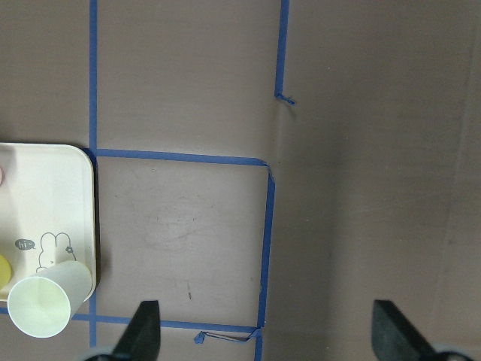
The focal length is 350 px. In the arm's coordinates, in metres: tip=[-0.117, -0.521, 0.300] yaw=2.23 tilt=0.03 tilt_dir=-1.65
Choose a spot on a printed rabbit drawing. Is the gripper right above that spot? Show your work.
Printed rabbit drawing: pixel (50, 242)
Going straight down, the gripper lands at: (258, 203)
Offset right in the picture: about -0.291 m
Offset up in the picture: about -0.052 m
Picture right, in the arm's axes = (cos(yaw), sin(yaw)) = (cos(2.23), sin(2.23)) = (-0.612, 0.790)
Picture up, in the arm's axes = (-sin(yaw), cos(yaw)) = (-0.790, -0.612)
Move = offset right * picture right + offset up * picture up = -0.291 * (-0.612, 0.790) + (-0.052) * (-0.790, -0.612) = (0.219, -0.198) m
New position = tip + move = (-0.117, -0.521) + (0.219, -0.198) = (0.102, -0.719) m
Distance to move = sqrt(0.219^2 + (-0.198)^2) = 0.295 m
Lined up (within 0.02 m)? 0.295 >= 0.02, so no
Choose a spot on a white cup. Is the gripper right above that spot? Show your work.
White cup: pixel (43, 300)
Going straight down, the gripper lands at: (258, 203)
Offset right in the picture: about -0.289 m
Offset up in the picture: about -0.123 m
Picture right, in the arm's axes = (cos(yaw), sin(yaw)) = (cos(2.23), sin(2.23)) = (-0.612, 0.790)
Picture up, in the arm's axes = (-sin(yaw), cos(yaw)) = (-0.790, -0.612)
Move = offset right * picture right + offset up * picture up = -0.289 * (-0.612, 0.790) + (-0.123) * (-0.790, -0.612) = (0.274, -0.153) m
New position = tip + move = (-0.117, -0.521) + (0.274, -0.153) = (0.157, -0.674) m
Distance to move = sqrt(0.274^2 + (-0.153)^2) = 0.314 m
Lined up (within 0.02 m)? 0.314 >= 0.02, so no
